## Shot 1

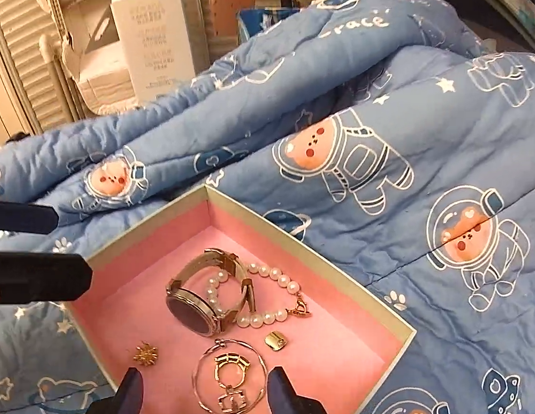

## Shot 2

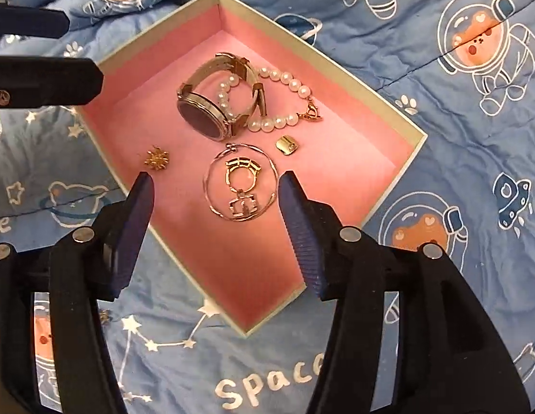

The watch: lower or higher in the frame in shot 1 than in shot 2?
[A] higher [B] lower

[B]

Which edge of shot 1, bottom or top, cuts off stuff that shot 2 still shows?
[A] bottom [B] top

[A]

